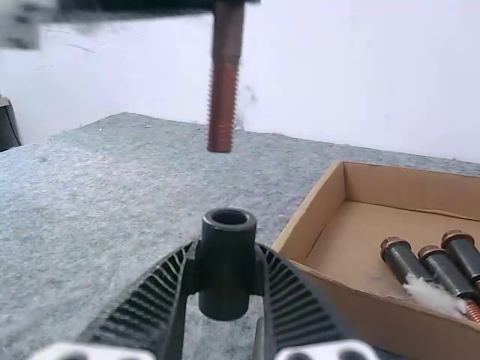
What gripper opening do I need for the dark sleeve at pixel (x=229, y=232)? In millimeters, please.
About 20 millimeters across.

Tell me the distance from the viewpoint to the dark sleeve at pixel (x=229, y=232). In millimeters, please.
I'd say 107 millimeters.

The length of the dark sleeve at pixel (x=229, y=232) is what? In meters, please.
Approximately 0.039 meters.

